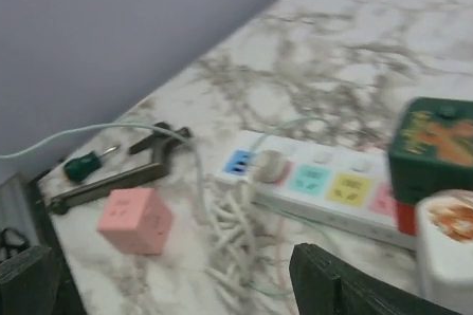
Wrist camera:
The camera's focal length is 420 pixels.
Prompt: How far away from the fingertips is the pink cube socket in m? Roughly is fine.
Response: about 0.32 m

